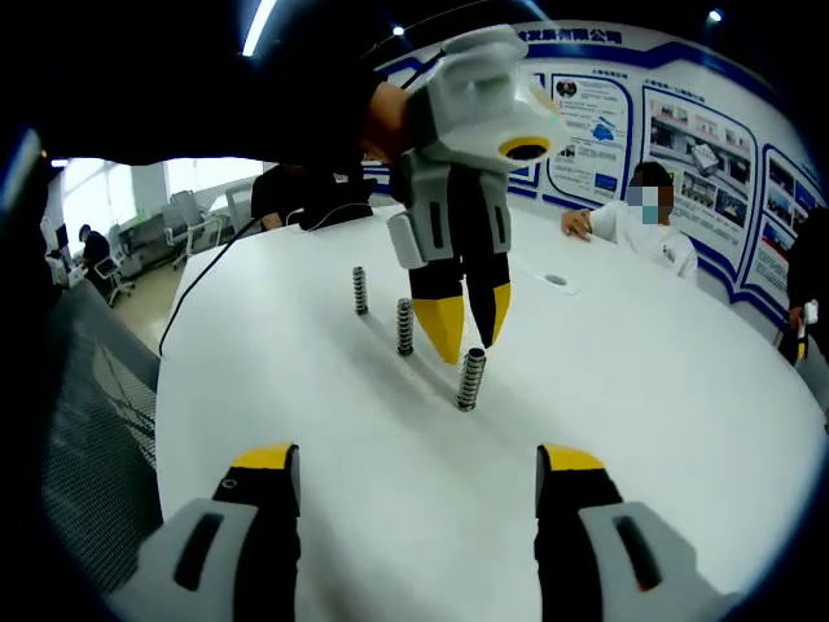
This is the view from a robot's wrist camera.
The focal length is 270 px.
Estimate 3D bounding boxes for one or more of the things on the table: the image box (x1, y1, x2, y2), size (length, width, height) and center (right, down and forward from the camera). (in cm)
- metal spring: [457, 347, 486, 411], [1.3, 1.2, 5.6], [4.2, 5.5, 19.7] cm

